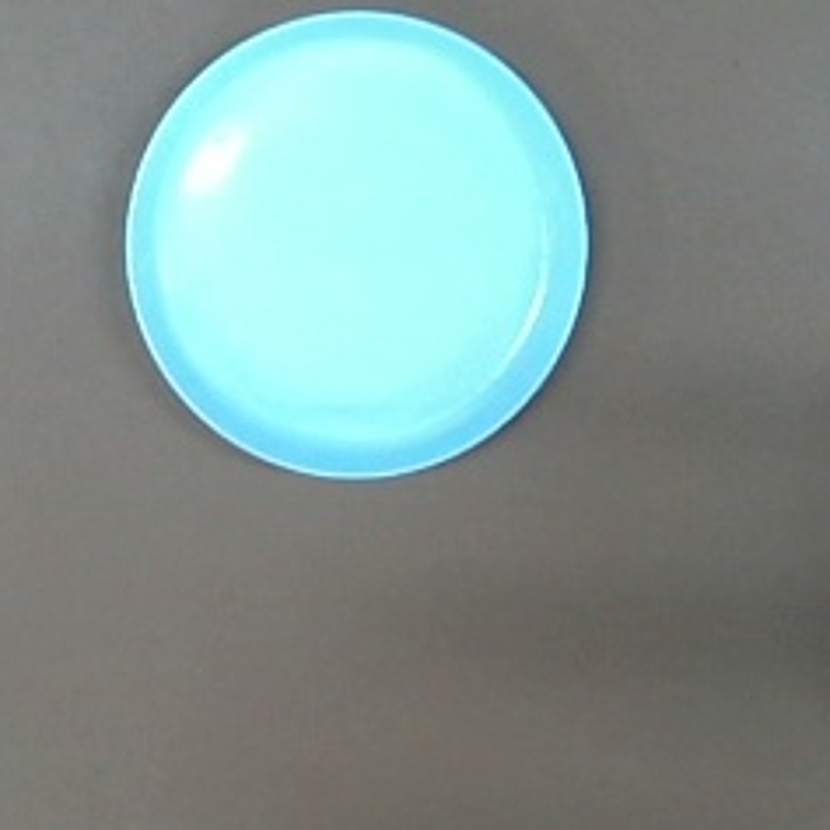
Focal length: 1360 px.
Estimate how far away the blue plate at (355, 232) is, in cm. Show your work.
Actual size ≈ 18.6 cm
Edges: (357, 12), (357, 478)
Apparent size = 478 - 12 = 466 px
Distance from the camera = focal length × actual size / apparent size = 1360 × 18.6 / 466 = 54.3 cm
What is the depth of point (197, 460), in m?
0.58
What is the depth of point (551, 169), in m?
0.54
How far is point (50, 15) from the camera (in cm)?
54.8
